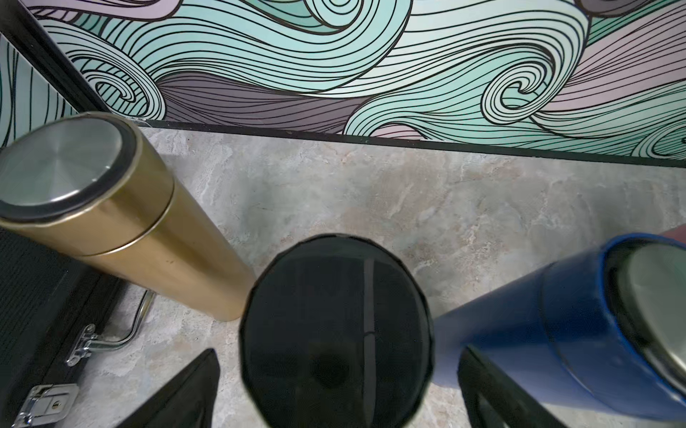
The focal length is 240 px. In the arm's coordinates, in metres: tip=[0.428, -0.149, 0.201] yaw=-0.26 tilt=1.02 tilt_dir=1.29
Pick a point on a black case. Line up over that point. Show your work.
Black case: at (58, 296)
Going straight down, the gripper lands at: (338, 354)
Error right in the image ≈ -0.265 m
Error up in the image ≈ 0.056 m
Image right, in the arm's axes = (cos(yaw), sin(yaw)) = (cos(-0.26), sin(-0.26)) = (0.966, -0.257)
Image up, in the arm's axes = (-sin(yaw), cos(yaw)) = (0.257, 0.966)
Move = error right × image right + error up × image up = -0.265 × (0.966, -0.257) + 0.056 × (0.257, 0.966) = (-0.242, 0.122) m
New position = tip + move = (0.428, -0.149) + (-0.242, 0.122) = (0.186, -0.027) m
Distance to move = √((-0.242)² + 0.122²) = 0.271 m
Already lined up (within 0.02 m)? 0.271 ≥ 0.02, so no
